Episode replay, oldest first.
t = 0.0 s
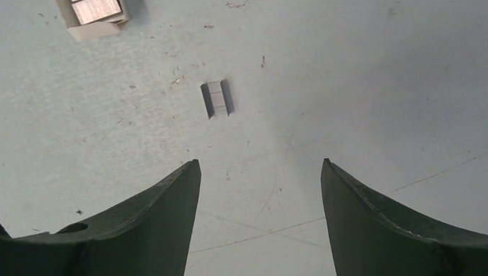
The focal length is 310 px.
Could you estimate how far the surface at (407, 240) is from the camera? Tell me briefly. Depth: 0.060 m.
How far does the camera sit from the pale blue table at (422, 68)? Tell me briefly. About 0.173 m from the camera.
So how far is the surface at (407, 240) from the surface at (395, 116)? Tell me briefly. About 0.144 m.
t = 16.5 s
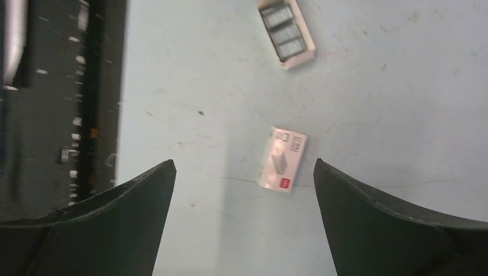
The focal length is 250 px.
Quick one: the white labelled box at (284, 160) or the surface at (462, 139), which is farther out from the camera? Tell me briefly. I think the surface at (462, 139).
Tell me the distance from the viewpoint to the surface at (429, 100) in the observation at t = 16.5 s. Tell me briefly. It's roughly 0.247 m from the lens.
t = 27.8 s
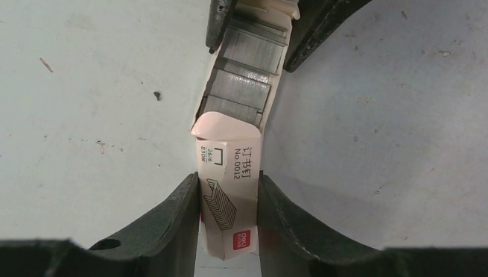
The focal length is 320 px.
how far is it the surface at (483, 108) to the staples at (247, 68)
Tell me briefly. It's about 0.126 m.
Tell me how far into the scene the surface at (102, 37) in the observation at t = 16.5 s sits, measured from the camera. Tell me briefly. 0.216 m, roughly.
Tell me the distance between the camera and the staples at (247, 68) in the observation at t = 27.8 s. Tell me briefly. It's roughly 0.131 m from the lens.
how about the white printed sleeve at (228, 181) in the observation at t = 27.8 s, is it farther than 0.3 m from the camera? no
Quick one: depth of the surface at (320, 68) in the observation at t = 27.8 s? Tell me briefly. Roughly 0.148 m.
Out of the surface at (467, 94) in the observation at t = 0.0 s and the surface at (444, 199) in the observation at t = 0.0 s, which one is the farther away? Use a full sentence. I think the surface at (444, 199) in the observation at t = 0.0 s.
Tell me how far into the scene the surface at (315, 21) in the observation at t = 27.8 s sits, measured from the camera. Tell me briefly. Roughly 0.105 m from the viewpoint.
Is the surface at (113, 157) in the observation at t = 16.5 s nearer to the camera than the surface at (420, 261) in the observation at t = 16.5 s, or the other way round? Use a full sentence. That's the surface at (420, 261) in the observation at t = 16.5 s.
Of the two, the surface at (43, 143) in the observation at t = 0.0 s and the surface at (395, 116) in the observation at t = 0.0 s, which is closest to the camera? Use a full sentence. That would be the surface at (395, 116) in the observation at t = 0.0 s.
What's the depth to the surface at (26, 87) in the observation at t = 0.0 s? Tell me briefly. Close to 0.208 m.
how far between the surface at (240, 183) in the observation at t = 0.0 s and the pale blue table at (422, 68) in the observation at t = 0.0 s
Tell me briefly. The distance is about 0.137 m.
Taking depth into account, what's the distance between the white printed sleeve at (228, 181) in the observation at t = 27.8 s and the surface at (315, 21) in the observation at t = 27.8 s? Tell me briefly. That's roughly 0.068 m.
